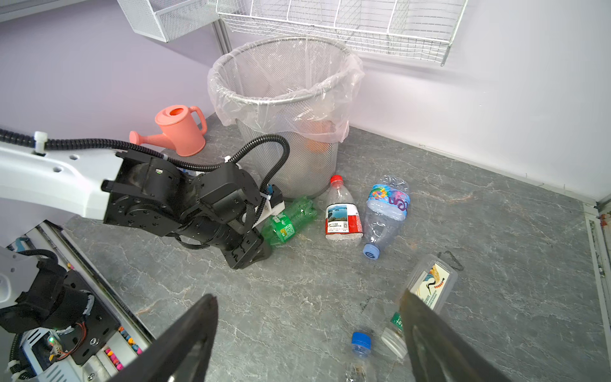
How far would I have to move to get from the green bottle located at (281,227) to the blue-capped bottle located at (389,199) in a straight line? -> Roughly 24.8 cm.
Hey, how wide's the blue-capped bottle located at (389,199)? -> Roughly 8.1 cm.
